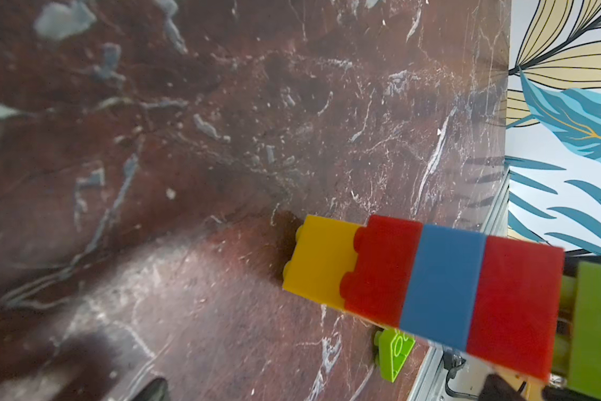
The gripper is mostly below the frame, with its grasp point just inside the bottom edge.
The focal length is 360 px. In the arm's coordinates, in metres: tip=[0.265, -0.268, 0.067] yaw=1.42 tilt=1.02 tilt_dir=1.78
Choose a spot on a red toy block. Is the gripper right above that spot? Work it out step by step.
Red toy block: pixel (512, 332)
Where the gripper would land: (201, 331)
Error right in the picture ~ 0.026 m
Error up in the picture ~ 0.015 m
Picture right, in the arm's axes = (cos(yaw), sin(yaw)) = (cos(1.42), sin(1.42)) = (0.150, 0.989)
Picture up, in the arm's axes = (-sin(yaw), cos(yaw)) = (-0.989, 0.150)
Move = error right * picture right + error up * picture up = 0.026 * (0.150, 0.989) + 0.015 * (-0.989, 0.150) = (-0.011, 0.028) m
Target = tip + move = (0.265, -0.268) + (-0.011, 0.028) = (0.254, -0.240) m
Distance to move = sqrt((-0.011)**2 + 0.028**2) = 0.030 m
Lined up (within 0.02 m)? 0.030 >= 0.02, so no
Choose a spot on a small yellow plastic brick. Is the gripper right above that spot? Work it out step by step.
Small yellow plastic brick: pixel (324, 257)
Where the gripper would land: (201, 331)
Error right in the picture ~ 0.038 m
Error up in the picture ~ 0.018 m
Picture right, in the arm's axes = (cos(yaw), sin(yaw)) = (cos(1.42), sin(1.42)) = (0.150, 0.989)
Picture up, in the arm's axes = (-sin(yaw), cos(yaw)) = (-0.989, 0.150)
Move = error right * picture right + error up * picture up = 0.038 * (0.150, 0.989) + 0.018 * (-0.989, 0.150) = (-0.012, 0.040) m
Target = tip + move = (0.265, -0.268) + (-0.012, 0.040) = (0.253, -0.228) m
Distance to move = sqrt((-0.012)**2 + 0.040**2) = 0.042 m
Lined up (within 0.02 m)? 0.042 >= 0.02, so no
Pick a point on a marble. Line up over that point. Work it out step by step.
Marble: pixel (133, 66)
Where the gripper would land: (201, 331)
Error right in the picture ~ -0.016 m
Error up in the picture ~ 0.079 m
Picture right, in the arm's axes = (cos(yaw), sin(yaw)) = (cos(1.42), sin(1.42)) = (0.150, 0.989)
Picture up, in the arm's axes = (-sin(yaw), cos(yaw)) = (-0.989, 0.150)
Move = error right * picture right + error up * picture up = -0.016 * (0.150, 0.989) + 0.079 * (-0.989, 0.150) = (-0.081, -0.004) m
Target = tip + move = (0.265, -0.268) + (-0.081, -0.004) = (0.184, -0.272) m
Distance to move = sqrt((-0.081)**2 + (-0.004)**2) = 0.081 m
Lined up before moving (within 0.02 m)? 0.081 >= 0.02, so no
